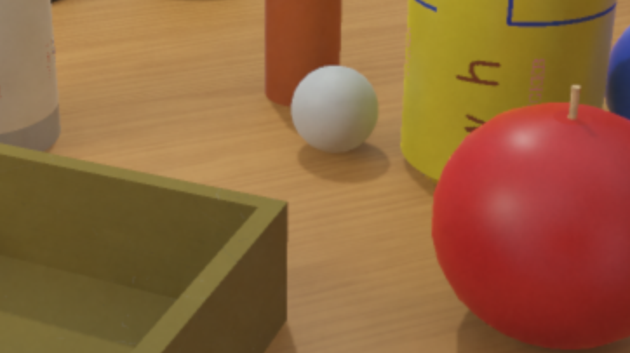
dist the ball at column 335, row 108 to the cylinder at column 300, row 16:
0.065 m
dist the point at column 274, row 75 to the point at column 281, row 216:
0.190 m
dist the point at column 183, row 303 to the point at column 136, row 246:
0.079 m
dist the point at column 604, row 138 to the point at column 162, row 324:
0.142 m
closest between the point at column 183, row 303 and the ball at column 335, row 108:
the point at column 183, row 303
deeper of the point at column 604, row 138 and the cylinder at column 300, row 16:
the cylinder at column 300, row 16
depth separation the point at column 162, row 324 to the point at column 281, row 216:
0.058 m
